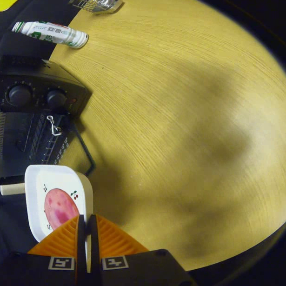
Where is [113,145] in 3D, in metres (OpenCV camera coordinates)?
(-0.052, 0.006, 0.268)

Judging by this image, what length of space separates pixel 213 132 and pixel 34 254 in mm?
215

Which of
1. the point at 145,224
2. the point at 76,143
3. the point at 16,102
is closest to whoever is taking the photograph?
the point at 16,102

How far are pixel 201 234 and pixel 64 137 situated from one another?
1.084 ft

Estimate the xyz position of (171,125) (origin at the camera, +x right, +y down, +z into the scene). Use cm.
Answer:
(4.1, -2.8, 21.0)

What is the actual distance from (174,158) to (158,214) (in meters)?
0.104

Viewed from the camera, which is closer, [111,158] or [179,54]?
[179,54]

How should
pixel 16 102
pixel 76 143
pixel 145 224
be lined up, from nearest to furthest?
pixel 16 102 → pixel 145 224 → pixel 76 143

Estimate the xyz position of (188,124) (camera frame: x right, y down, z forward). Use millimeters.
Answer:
(62, -28, 197)

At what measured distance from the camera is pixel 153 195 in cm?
22.7

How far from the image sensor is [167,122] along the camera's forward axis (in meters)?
0.213

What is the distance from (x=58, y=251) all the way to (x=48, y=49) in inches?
30.97

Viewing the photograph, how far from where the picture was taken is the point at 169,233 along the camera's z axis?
205mm

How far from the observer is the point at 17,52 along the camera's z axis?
372 mm

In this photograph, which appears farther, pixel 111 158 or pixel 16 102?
pixel 111 158

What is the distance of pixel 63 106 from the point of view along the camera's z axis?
256 mm

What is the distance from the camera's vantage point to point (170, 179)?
0.212m

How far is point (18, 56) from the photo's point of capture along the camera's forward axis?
0.773 ft

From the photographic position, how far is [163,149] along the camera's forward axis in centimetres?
21.8

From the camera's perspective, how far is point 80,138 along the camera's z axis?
25.1cm

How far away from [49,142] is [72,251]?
0.932 feet

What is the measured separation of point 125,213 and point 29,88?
300 millimetres

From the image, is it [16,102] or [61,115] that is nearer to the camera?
[16,102]
